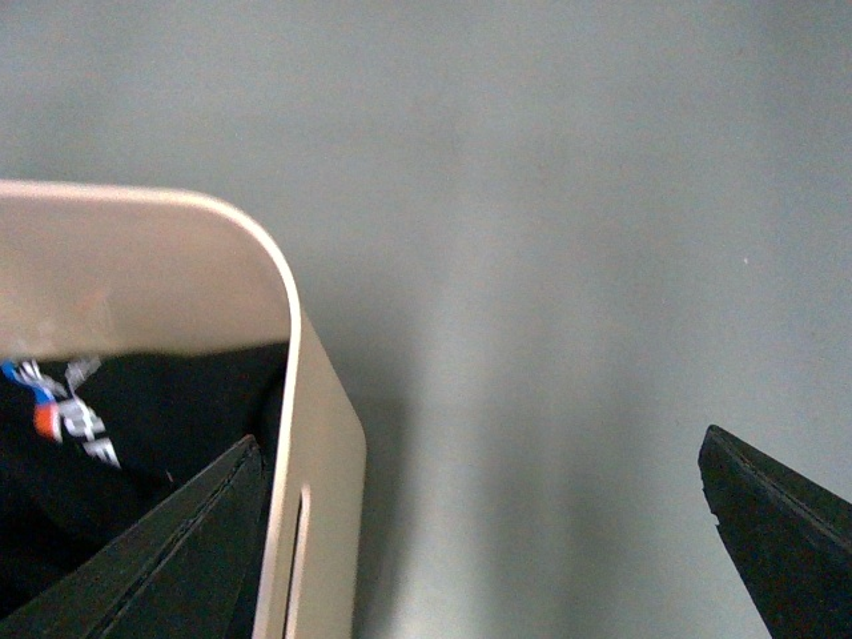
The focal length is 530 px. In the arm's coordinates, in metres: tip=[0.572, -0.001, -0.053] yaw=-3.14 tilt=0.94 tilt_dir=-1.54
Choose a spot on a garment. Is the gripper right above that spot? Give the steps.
Garment: at (101, 435)
Going straight down, the gripper lands at: (449, 527)
Offset right in the image ≈ -0.214 m
Offset up in the image ≈ 0.044 m
Image right, in the arm's axes = (cos(yaw), sin(yaw)) = (cos(-3.14), sin(-3.14)) = (-1.000, -0.002)
Image up, in the arm's axes = (-sin(yaw), cos(yaw)) = (0.002, -1.000)
Move = offset right · image right + offset up · image up = -0.214 · (-1.000, -0.002) + 0.044 · (0.002, -1.000) = (0.214, -0.044) m
New position = tip + move = (0.572, -0.001) + (0.214, -0.044) = (0.786, -0.045) m
Distance to move = √(0.214² + (-0.044)²) = 0.218 m
Lined up (within 0.02 m)? 0.218 ≥ 0.02, so no
